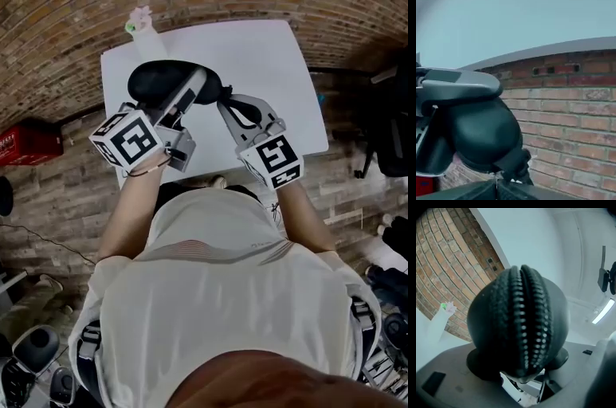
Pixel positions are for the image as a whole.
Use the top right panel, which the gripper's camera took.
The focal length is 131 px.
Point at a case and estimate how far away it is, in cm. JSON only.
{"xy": [481, 134], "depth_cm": 11.2}
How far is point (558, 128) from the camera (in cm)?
55.9
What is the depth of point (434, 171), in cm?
13.8
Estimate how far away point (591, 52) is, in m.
0.468
